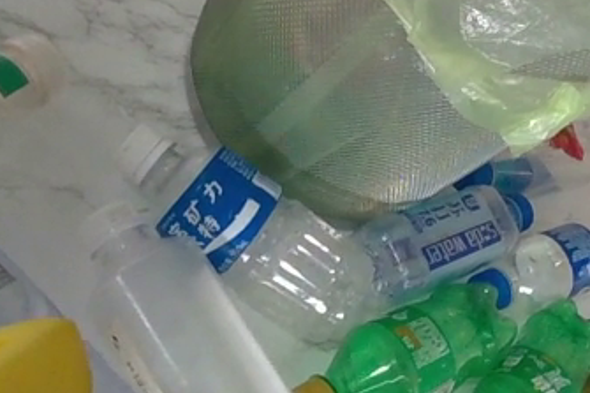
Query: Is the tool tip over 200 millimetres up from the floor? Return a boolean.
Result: true
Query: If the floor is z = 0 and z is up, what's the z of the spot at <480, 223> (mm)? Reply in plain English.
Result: It's 58 millimetres up.
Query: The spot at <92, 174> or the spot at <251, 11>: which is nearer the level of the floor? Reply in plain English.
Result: It's the spot at <92, 174>.
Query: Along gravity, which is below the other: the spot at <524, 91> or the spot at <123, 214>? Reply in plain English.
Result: The spot at <123, 214> is lower.
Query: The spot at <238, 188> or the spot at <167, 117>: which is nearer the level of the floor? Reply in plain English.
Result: It's the spot at <167, 117>.
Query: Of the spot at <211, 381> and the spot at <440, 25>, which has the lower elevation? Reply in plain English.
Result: The spot at <211, 381> is lower.
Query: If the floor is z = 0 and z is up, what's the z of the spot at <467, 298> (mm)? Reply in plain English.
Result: Its height is 53 millimetres.
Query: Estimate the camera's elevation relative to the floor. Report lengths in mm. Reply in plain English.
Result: The camera is at 382 millimetres.
